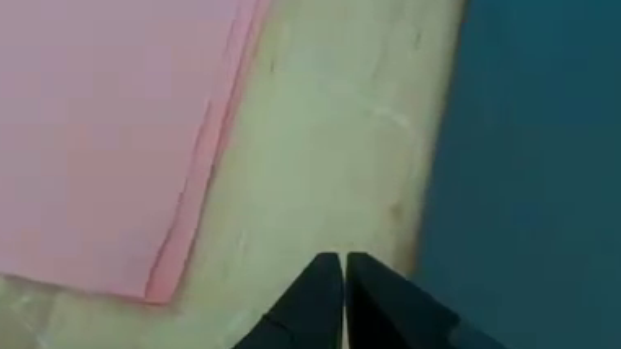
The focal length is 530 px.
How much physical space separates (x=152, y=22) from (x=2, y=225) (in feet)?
0.23

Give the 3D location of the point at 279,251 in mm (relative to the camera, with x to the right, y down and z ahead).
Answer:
(-8, 21, 139)

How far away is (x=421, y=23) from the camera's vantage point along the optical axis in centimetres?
16.2

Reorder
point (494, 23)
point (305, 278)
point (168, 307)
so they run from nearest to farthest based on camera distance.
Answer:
point (305, 278)
point (168, 307)
point (494, 23)

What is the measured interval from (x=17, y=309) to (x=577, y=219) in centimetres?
15.2

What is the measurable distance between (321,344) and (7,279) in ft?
0.33

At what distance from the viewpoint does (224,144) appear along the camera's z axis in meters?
0.14

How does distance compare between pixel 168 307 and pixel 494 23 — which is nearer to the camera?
pixel 168 307

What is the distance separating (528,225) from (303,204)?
63mm

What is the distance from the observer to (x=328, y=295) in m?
0.08

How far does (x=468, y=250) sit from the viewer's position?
0.14m

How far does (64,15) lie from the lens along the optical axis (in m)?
0.15

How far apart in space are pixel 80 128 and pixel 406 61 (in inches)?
3.73

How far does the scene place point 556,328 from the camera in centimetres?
14.2

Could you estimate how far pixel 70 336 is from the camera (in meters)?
0.13

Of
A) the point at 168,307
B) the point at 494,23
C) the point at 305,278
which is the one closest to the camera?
the point at 305,278

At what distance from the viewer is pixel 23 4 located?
149mm

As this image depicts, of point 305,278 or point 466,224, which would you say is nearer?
point 305,278

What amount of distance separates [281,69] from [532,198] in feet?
0.26

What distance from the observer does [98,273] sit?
0.433ft

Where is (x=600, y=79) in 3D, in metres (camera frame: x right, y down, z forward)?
(0.087, -0.029, 0.164)

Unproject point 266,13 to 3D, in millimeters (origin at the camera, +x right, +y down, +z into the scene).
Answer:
(-13, -47, 157)
